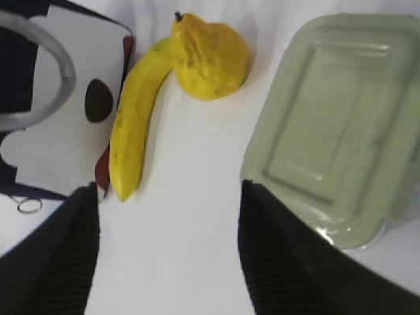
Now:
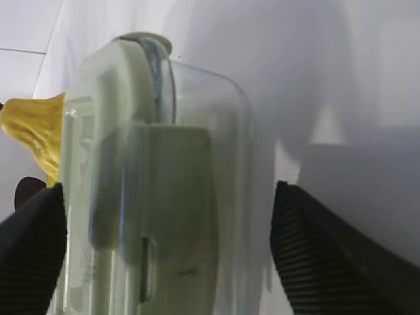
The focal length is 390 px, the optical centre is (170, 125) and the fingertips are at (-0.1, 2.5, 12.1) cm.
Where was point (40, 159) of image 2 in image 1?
[190, 69]
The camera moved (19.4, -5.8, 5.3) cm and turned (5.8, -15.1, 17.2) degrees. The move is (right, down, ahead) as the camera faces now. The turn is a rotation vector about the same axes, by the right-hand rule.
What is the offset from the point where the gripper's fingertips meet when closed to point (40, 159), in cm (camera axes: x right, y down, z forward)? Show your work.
Same point in image 1: (190, 69)
Lens distortion: small
With the camera's turn undone = (190, 69) rotated by (-5.8, 15.1, -17.2) degrees = (282, 88)
Shift in x = 282 − 40 = 242 px
Pixels from centre = 282 − 170 = 112 px
Depth = (focal length × move right − pixels from centre × move ahead) / shift = (390 × 19.4 − 112 × 5.3) / 242 = (7566 − 593.6) / 242 = 6972.4 / 242 = 28.8 cm
Right of the camera = (x − centre x) × depth / focal length = (40 − 170) × 28.8 / 390 = -9.6 cm
Down from the camera = (y − centre y) × depth / focal length = (159 − 125) × 28.8 / 390 = 2.5 cm
Offset = (right, down, depth) − fingertips = (-9.6, 2.5, 28.8) − (-0.1, 2.5, 12.1) = (-9.5, 0.0, 16.7) cm
Between the fingers? no
